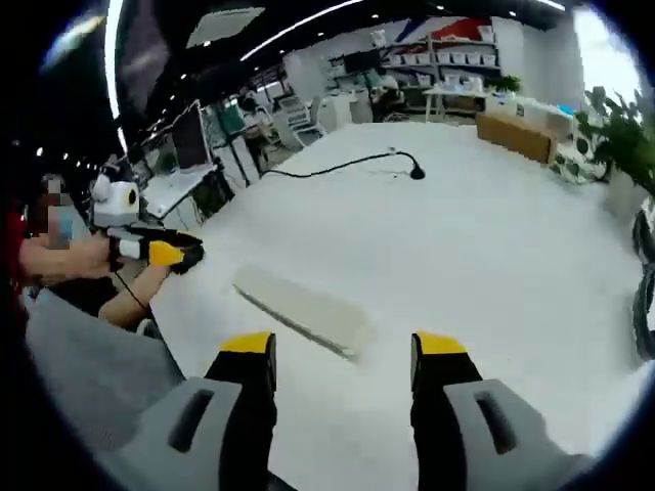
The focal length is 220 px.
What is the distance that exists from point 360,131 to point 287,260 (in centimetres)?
79.4

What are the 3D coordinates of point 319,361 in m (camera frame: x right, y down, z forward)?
(-0.024, 0.148, 0.223)

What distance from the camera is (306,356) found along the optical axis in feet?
0.757

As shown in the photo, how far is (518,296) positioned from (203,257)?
613 millimetres

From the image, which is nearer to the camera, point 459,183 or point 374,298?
point 374,298

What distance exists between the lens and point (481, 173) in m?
0.450

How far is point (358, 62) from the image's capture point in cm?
315.4

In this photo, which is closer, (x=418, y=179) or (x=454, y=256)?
(x=454, y=256)

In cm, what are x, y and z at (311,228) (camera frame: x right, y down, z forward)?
(-5.5, -1.6, 42.1)

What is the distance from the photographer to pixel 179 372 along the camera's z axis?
8.80 inches

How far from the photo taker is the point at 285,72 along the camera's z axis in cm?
432.2

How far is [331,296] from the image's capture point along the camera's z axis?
0.293 m

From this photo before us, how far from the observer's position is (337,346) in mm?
234

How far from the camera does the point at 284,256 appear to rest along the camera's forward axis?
37.8 cm

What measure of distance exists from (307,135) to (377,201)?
2.424m

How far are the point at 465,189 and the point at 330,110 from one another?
11.701 feet

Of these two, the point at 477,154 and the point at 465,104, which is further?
the point at 465,104
